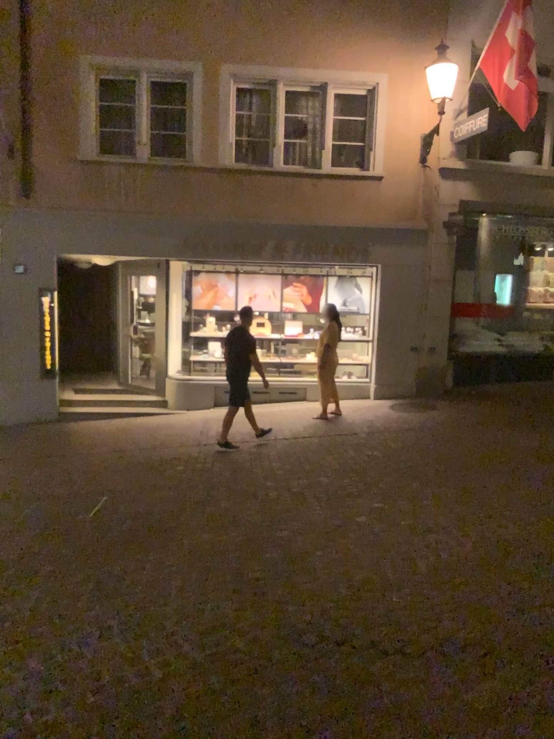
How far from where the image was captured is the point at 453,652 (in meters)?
2.87

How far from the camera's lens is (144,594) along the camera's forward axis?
11.9 feet

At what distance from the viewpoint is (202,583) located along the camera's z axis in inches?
148

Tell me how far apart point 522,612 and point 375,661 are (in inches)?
36.1

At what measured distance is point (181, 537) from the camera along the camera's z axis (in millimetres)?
4570

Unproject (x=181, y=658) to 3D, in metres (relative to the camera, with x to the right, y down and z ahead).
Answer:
(-0.45, 1.41, 2.93)

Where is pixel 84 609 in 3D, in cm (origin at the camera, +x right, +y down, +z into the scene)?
(-108, 139, 347)

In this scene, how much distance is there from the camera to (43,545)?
4508mm

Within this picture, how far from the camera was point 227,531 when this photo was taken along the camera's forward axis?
4.64m

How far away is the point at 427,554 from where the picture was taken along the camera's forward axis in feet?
13.2

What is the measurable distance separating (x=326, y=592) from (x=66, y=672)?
1448 mm

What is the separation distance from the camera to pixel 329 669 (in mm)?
2783

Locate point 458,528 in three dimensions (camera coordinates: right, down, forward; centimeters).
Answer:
(131, 120, 443)

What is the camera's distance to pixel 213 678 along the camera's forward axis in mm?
2754
